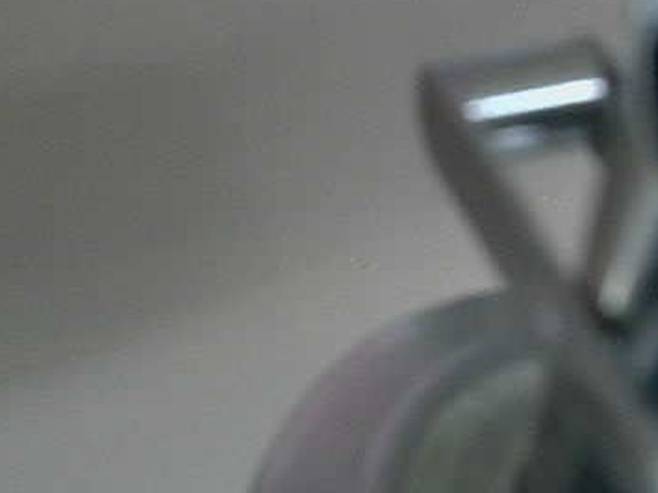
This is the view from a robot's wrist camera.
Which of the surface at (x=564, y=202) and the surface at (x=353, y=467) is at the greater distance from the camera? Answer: The more distant is the surface at (x=564, y=202).
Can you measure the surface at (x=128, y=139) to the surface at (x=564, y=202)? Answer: About 25.5 centimetres.
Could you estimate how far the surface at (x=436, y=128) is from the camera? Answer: About 16.3 centimetres from the camera.
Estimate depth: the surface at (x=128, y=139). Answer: Looks like 30.8 centimetres.
